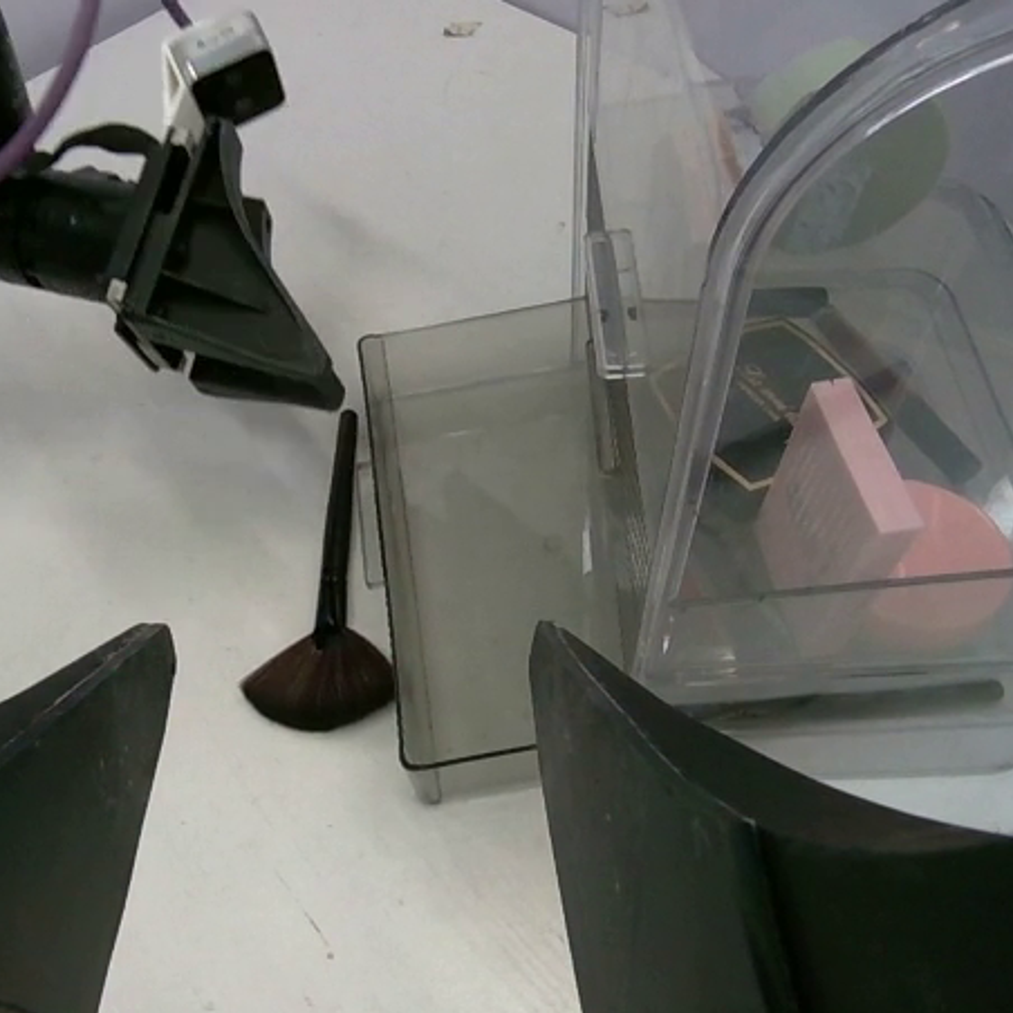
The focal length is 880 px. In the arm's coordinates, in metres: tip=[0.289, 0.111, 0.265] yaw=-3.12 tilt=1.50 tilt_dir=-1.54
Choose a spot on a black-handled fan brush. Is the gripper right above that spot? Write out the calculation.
Black-handled fan brush: pixel (332, 677)
Spot straight below the gripper: (452, 945)
Offset right in the image ≈ -0.050 m
Offset up in the image ≈ 0.117 m
Image right, in the arm's axes = (cos(yaw), sin(yaw)) = (cos(-3.12), sin(-3.12)) = (-1.000, -0.022)
Image up, in the arm's axes = (-sin(yaw), cos(yaw)) = (0.022, -1.000)
Move = offset right * image right + offset up * image up = -0.050 * (-1.000, -0.022) + 0.117 * (0.022, -1.000) = (0.053, -0.116) m
New position = tip + move = (0.289, 0.111) + (0.053, -0.116) = (0.342, -0.005) m
Distance to move = sqrt(0.053^2 + (-0.116)^2) = 0.128 m
Lined up (within 0.02 m)? 0.128 >= 0.02, so no
